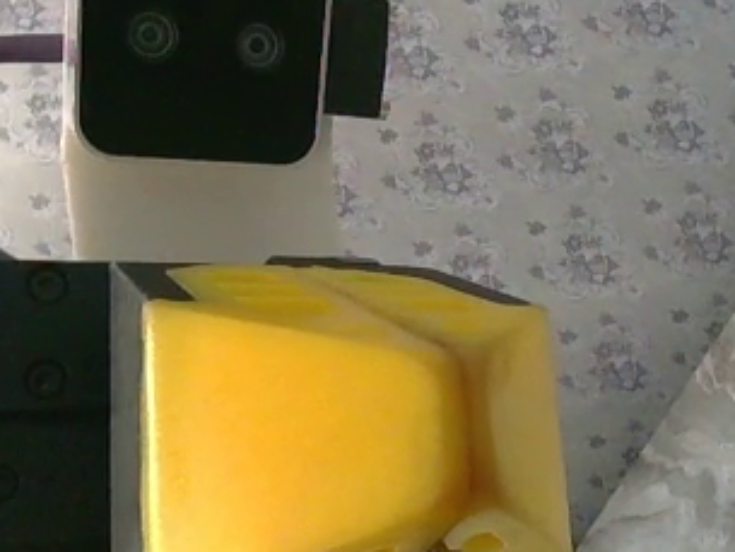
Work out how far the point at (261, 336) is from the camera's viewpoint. 9.3 centimetres or so.
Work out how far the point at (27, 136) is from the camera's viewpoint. 69.4 centimetres or so.
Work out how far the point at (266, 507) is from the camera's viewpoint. 9.0 centimetres or so.
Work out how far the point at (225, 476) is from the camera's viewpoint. 9.3 centimetres or so.
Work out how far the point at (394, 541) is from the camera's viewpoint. 8.6 centimetres or so.
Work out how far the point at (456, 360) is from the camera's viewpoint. 8.7 centimetres or so.
